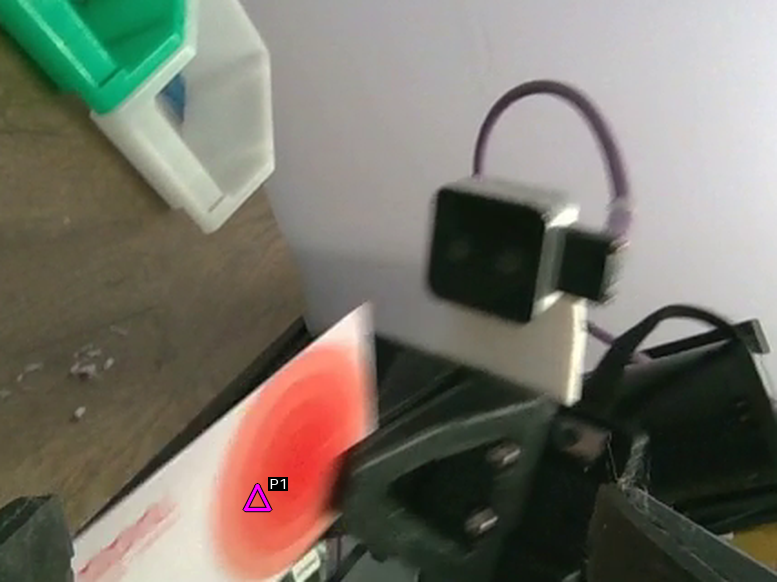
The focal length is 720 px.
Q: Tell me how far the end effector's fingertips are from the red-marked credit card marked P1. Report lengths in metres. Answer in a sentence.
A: The straight-line distance between the gripper tips and the red-marked credit card marked P1 is 0.053 m.
